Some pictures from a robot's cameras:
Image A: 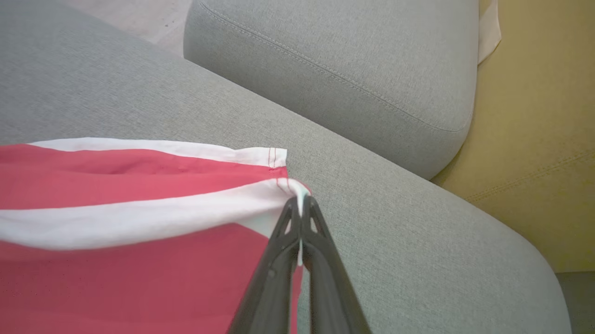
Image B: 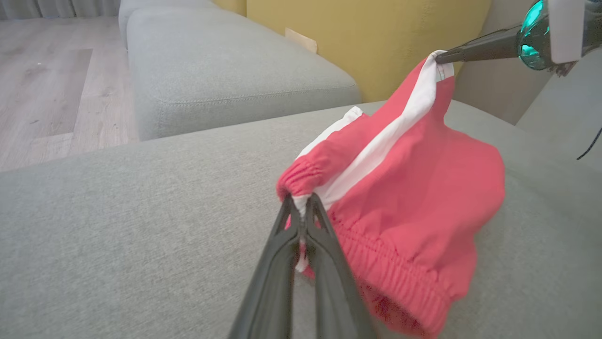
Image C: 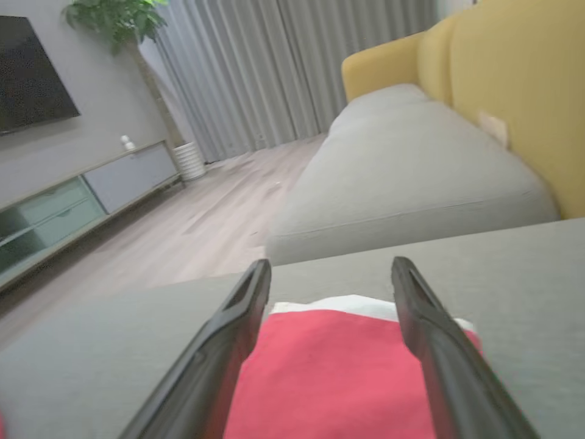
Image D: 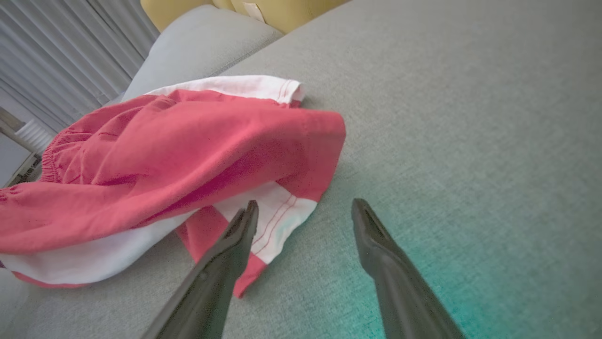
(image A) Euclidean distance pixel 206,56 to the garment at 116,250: 36.7 cm
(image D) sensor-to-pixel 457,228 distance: 10.5 cm
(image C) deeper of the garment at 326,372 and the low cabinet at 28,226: the low cabinet
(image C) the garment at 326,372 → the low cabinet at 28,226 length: 230.5 cm
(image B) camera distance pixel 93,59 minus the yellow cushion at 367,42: 76.0 cm
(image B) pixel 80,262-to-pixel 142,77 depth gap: 34.7 cm
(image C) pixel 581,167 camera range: 41.4 cm
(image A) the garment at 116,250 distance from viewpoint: 15.8 cm
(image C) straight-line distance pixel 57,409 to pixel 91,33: 363.2 cm
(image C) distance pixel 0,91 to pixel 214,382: 292.9 cm
